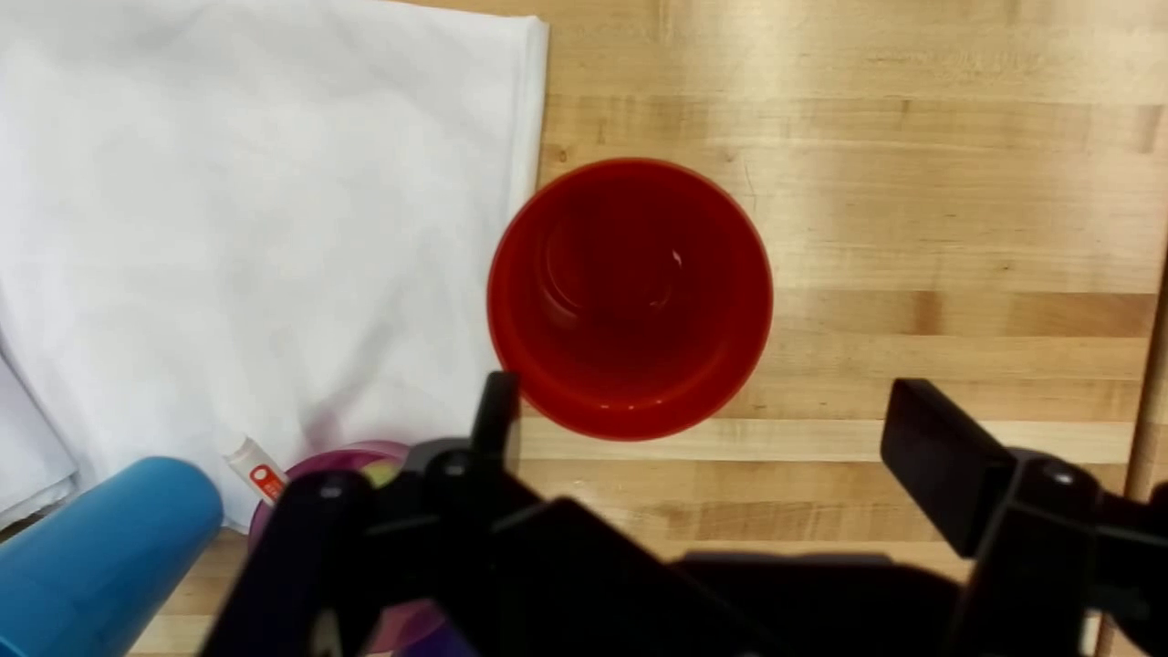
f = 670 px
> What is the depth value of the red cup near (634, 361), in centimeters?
Approximately 28.1 cm.
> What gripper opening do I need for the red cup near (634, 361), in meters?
Approximately 0.093 m.
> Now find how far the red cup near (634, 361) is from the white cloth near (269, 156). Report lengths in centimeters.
Approximately 23.2 cm.
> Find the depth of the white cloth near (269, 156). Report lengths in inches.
Approximately 14.2 in.
